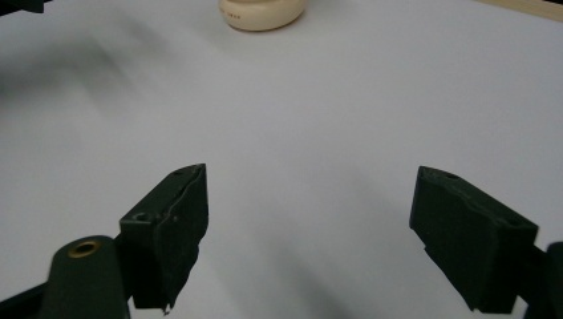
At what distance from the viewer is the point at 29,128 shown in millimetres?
265

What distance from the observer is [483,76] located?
0.241 metres

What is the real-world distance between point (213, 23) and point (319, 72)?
17.3 centimetres

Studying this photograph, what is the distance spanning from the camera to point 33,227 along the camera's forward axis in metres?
0.195

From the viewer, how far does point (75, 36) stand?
379 millimetres

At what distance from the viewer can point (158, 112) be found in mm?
258

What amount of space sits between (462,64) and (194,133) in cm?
24.1

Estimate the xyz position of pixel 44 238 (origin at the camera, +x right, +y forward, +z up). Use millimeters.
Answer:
(-156, 189, -52)

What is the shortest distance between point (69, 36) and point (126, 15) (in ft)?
0.258

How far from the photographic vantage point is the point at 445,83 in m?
0.241

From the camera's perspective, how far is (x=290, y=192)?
0.190 meters

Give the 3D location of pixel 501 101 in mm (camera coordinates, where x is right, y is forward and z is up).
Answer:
(169, 220, 44)

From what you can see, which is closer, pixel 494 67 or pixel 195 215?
pixel 195 215

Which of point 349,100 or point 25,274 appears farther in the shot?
point 349,100

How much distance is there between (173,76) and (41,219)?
0.548 feet

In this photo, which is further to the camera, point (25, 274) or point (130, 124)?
point (130, 124)

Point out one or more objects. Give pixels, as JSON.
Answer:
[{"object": "holder", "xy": [262, 12]}]

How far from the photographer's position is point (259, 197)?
0.190 metres
